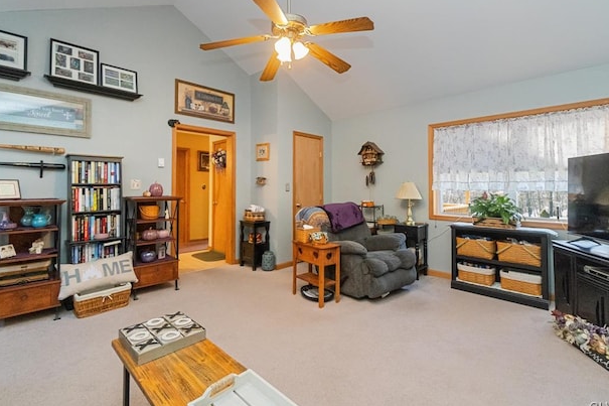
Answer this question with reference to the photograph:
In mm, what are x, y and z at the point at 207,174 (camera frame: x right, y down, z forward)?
(-2183, -634, 6518)

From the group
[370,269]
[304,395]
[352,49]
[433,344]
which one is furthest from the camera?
[352,49]

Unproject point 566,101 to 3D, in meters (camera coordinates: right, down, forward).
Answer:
(2.79, -1.08, 3.10)

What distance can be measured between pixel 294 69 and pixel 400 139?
1941 mm

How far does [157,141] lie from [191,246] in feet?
9.52

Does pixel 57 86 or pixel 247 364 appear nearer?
pixel 247 364

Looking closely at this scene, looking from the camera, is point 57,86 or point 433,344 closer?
point 433,344

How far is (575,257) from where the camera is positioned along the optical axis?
2489 mm

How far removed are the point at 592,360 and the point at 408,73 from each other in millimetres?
3338

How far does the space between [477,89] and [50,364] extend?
4980 mm

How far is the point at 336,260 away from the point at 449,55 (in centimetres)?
266

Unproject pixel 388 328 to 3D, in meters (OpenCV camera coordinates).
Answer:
(0.72, 1.09, 2.51)

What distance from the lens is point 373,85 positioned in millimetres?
4164

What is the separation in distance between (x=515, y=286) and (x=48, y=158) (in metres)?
5.15

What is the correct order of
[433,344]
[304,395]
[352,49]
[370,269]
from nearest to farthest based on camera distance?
[304,395]
[433,344]
[370,269]
[352,49]

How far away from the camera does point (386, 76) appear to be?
12.9 ft

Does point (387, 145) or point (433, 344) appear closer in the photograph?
point (433, 344)

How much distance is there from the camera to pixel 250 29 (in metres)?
3.91

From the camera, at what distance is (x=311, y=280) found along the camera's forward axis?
3154mm

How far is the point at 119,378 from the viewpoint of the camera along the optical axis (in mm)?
1832

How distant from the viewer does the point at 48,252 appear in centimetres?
272

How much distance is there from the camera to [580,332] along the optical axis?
7.16 ft

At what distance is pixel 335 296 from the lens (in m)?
3.12
